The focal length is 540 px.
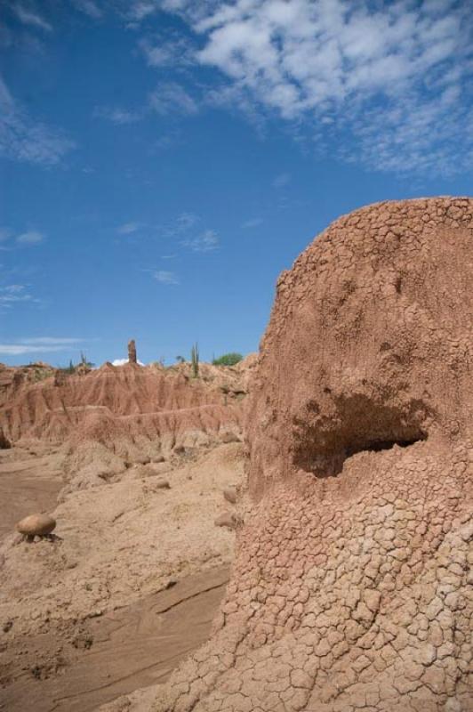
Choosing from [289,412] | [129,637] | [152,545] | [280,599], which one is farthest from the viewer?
[152,545]

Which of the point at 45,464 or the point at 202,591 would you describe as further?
the point at 45,464

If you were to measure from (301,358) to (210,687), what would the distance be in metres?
3.11

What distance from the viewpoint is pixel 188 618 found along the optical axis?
27.2 feet

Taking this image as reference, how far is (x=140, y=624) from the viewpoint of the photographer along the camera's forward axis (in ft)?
27.6

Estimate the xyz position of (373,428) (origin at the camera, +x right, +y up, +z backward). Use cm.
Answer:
(133, -70, -518)

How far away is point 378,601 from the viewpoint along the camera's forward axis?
13.6 ft

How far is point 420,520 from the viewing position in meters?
4.23

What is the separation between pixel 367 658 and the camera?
3.99 meters

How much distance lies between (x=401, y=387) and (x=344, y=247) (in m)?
1.57

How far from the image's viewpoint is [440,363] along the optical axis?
15.2ft

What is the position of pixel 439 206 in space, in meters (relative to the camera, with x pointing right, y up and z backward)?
(1.97, 1.45, -5.20)

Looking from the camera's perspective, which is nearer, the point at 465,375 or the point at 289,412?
the point at 465,375

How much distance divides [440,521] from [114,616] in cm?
660

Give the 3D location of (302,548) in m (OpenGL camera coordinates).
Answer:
(0.62, -1.79, -4.98)

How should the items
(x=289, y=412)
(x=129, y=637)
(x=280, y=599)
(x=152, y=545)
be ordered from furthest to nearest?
(x=152, y=545)
(x=129, y=637)
(x=289, y=412)
(x=280, y=599)

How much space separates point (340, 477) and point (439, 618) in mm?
1669

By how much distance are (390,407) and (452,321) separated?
0.94 m

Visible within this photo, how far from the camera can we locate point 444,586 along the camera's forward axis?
153 inches

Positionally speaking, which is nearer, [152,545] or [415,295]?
[415,295]

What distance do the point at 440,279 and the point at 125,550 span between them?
974 cm

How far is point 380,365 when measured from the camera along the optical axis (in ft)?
16.2

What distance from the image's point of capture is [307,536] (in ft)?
16.4
